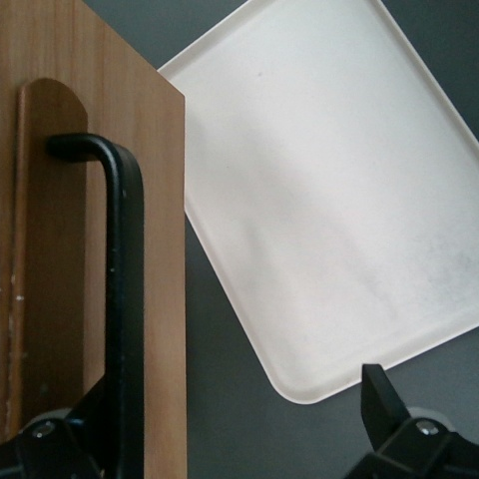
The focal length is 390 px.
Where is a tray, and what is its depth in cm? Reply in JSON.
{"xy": [364, 234], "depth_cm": 36.1}
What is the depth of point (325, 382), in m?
0.364
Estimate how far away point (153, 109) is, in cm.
21.1
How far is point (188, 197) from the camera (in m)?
0.414
